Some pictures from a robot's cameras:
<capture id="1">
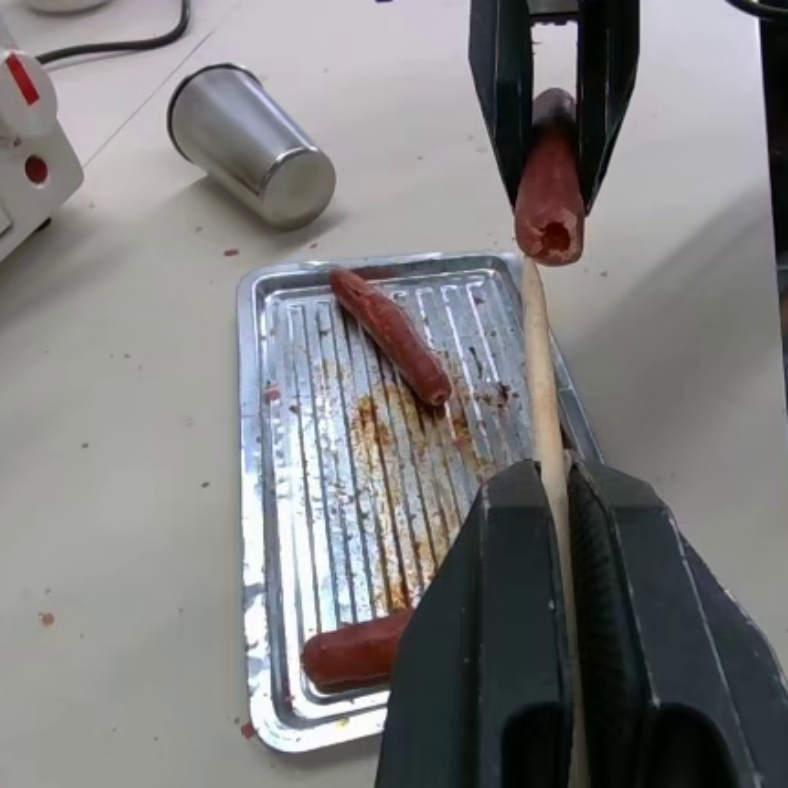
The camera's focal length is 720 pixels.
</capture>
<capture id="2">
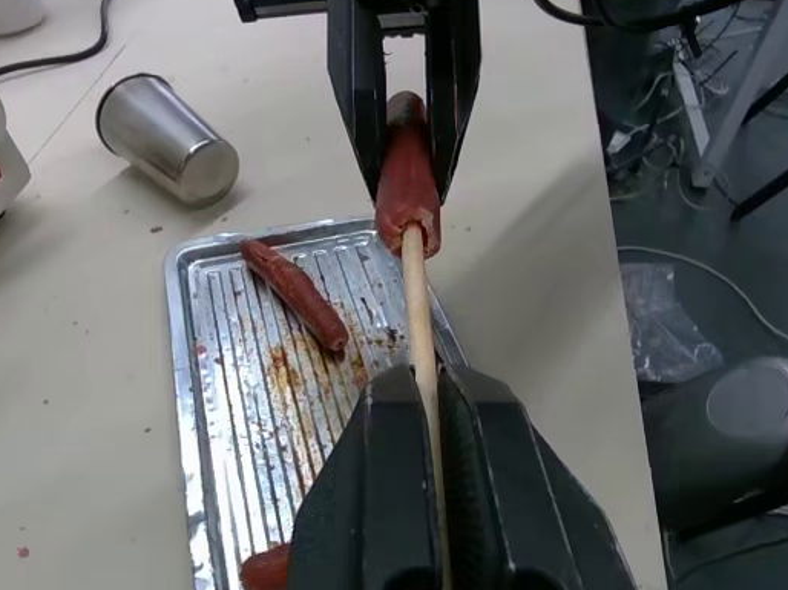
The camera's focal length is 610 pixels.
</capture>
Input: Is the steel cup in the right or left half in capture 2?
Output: Left
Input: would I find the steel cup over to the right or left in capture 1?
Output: Left
